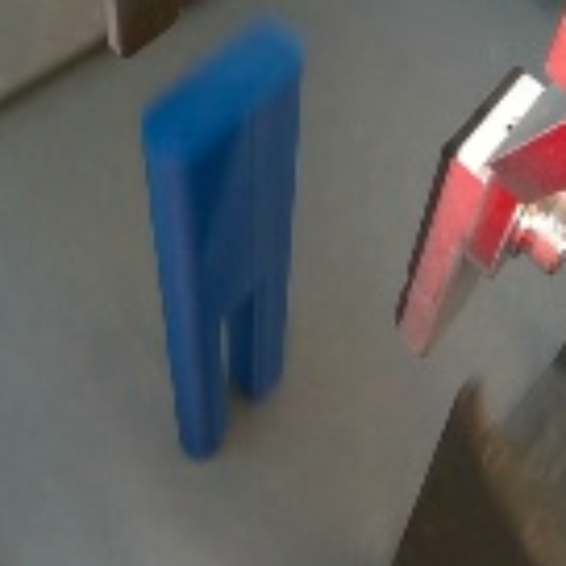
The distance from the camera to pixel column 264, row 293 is 185 millimeters.
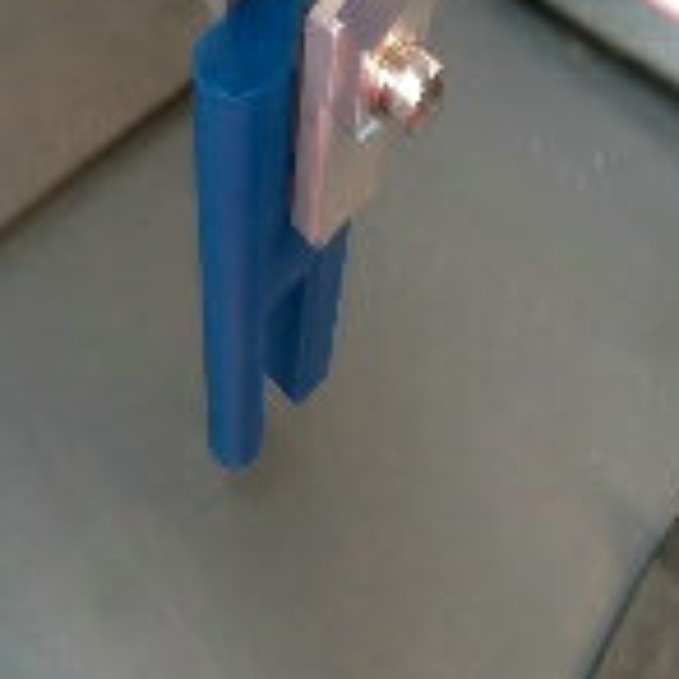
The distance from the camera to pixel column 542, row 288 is 264 millimeters.
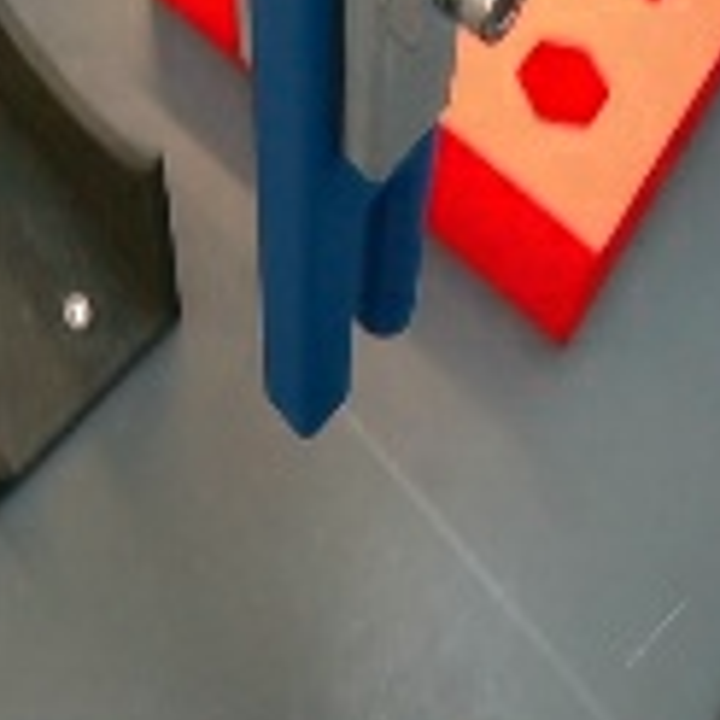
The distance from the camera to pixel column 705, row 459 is 351 millimeters.
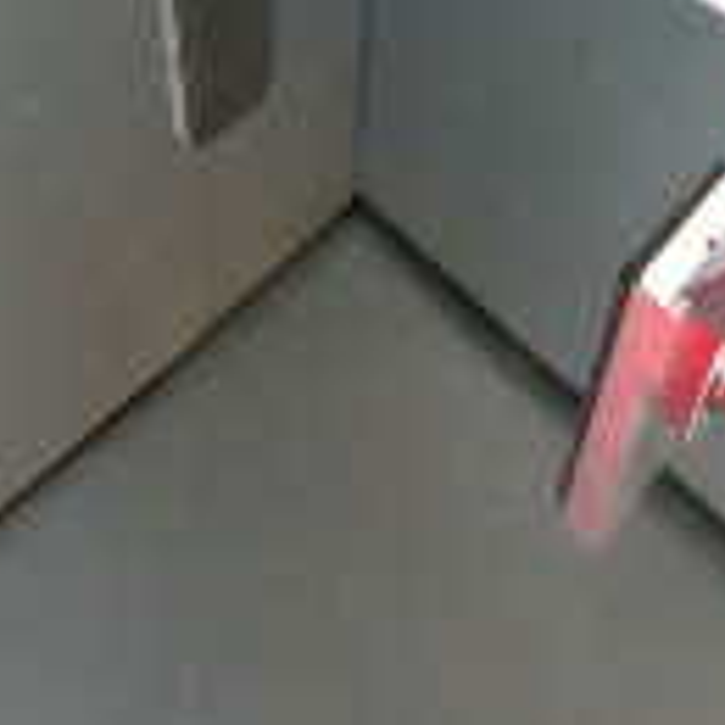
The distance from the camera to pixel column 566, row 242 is 369 millimeters.
